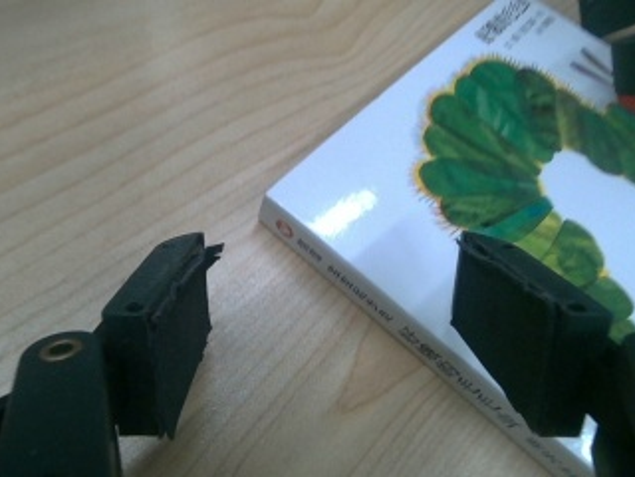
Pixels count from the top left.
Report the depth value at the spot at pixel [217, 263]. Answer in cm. Approximately 12.8cm.
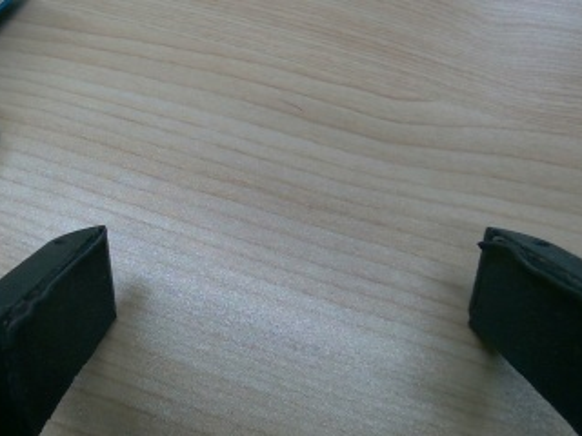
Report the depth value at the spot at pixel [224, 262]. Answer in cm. Approximately 10.3cm.
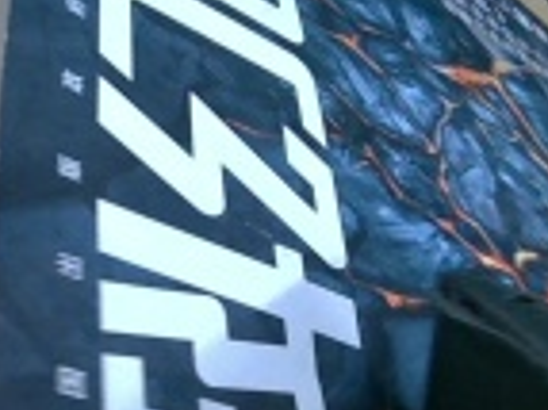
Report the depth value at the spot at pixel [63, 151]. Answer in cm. Approximately 8.3cm.
